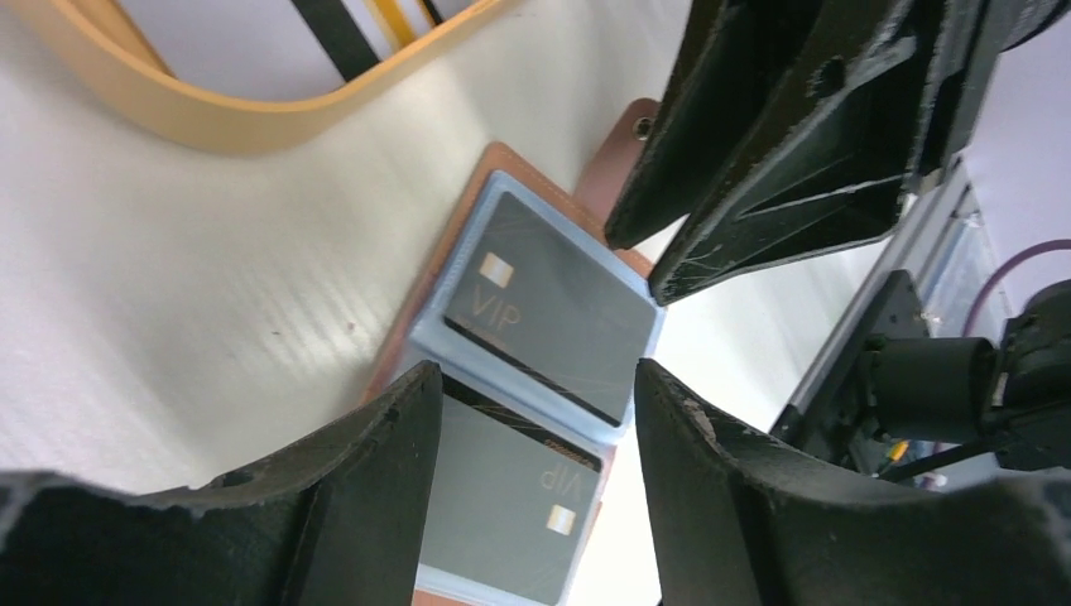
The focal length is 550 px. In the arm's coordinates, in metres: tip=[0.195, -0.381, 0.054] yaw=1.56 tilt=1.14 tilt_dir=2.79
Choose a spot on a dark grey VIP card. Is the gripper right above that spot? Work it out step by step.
Dark grey VIP card: pixel (541, 306)
Going straight down, the gripper lands at: (473, 375)
Error right in the picture ≈ 0.027 m
Error up in the picture ≈ 0.025 m
Picture right, in the arm's axes = (cos(yaw), sin(yaw)) = (cos(1.56), sin(1.56)) = (0.011, 1.000)
Picture up, in the arm's axes = (-sin(yaw), cos(yaw)) = (-1.000, 0.011)
Move = error right · picture right + error up · picture up = 0.027 · (0.011, 1.000) + 0.025 · (-1.000, 0.011) = (-0.025, 0.027) m
Target = tip + move = (0.195, -0.381) + (-0.025, 0.027) = (0.170, -0.354) m
Length of the move = √((-0.025)² + 0.027²) = 0.037 m
Lined up (within 0.02 m)? 0.037 ≥ 0.02, so no
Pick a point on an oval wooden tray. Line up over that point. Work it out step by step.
Oval wooden tray: pixel (217, 123)
Going straight down, the gripper lands at: (473, 375)
Error right in the picture ≈ -0.079 m
Error up in the picture ≈ 0.057 m
Picture right, in the arm's axes = (cos(yaw), sin(yaw)) = (cos(1.56), sin(1.56)) = (0.011, 1.000)
Picture up, in the arm's axes = (-sin(yaw), cos(yaw)) = (-1.000, 0.011)
Move = error right · picture right + error up · picture up = -0.079 · (0.011, 1.000) + 0.057 · (-1.000, 0.011) = (-0.058, -0.078) m
Target = tip + move = (0.195, -0.381) + (-0.058, -0.078) = (0.137, -0.459) m
Length of the move = √((-0.058)² + (-0.078)²) = 0.097 m
Lined up already (within 0.02 m)? 0.097 ≥ 0.02, so no
